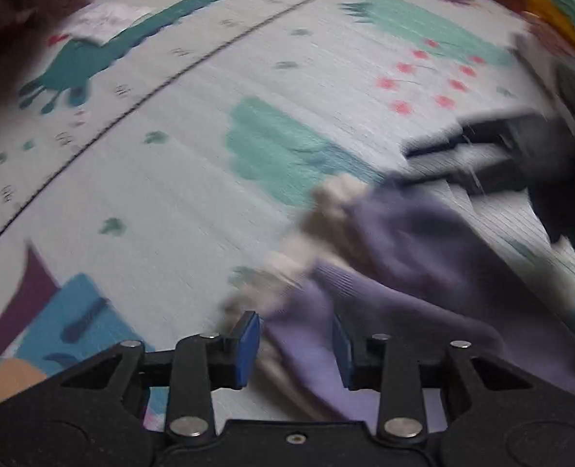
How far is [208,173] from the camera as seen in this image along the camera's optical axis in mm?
313

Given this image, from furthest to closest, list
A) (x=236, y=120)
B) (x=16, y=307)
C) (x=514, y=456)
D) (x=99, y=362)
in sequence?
1. (x=236, y=120)
2. (x=16, y=307)
3. (x=99, y=362)
4. (x=514, y=456)

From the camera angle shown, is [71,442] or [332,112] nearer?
[71,442]

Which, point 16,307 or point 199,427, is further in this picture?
point 16,307

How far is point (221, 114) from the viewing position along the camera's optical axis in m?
0.349

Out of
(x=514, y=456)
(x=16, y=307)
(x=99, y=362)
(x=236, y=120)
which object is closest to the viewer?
(x=514, y=456)

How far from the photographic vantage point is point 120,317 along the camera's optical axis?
0.247 metres

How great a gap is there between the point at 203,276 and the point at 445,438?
0.232 meters

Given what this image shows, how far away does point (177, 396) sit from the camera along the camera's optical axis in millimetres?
70

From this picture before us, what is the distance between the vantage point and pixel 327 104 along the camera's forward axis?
14.00 inches

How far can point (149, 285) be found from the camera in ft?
0.856

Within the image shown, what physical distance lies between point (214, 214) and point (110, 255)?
0.095 metres

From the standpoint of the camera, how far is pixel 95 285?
0.260m

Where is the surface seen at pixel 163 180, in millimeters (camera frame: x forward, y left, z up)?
(310, 112, 48)

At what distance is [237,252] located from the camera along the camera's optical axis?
0.276 meters

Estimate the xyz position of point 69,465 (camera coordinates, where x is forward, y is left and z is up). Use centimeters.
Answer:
(4.2, 3.6, -3.8)

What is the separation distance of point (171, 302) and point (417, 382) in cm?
21.4

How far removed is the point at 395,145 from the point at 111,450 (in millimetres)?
335

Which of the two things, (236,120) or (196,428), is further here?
(236,120)

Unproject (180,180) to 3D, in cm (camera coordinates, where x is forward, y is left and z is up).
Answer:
(31.0, 9.5, 4.8)

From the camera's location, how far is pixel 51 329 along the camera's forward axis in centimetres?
24.2

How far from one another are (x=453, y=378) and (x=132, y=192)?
300 mm

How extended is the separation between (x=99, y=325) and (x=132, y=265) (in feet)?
0.183
